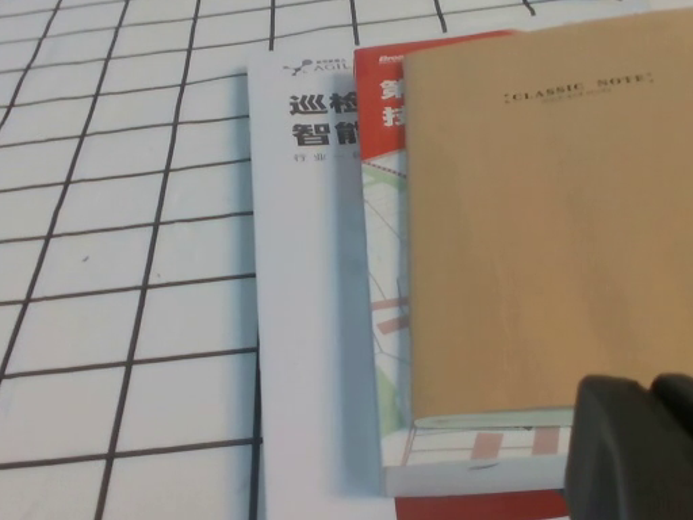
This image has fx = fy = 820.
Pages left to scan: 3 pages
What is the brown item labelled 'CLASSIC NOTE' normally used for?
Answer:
Writing things down
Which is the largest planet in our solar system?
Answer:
Jupiter
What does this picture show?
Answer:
A brown notebook lies on top of a red and white book and a white one with Chinese text, on a white surface with a black grid, with a dark gripper at the lower right.
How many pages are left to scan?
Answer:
There are 3 pages left to scan.
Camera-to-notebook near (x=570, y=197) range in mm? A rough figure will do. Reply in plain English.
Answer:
308 mm or so.
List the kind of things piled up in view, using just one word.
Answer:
Books
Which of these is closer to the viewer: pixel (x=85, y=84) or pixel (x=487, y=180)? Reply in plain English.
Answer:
Pixel (x=487, y=180) is nearer the lens.
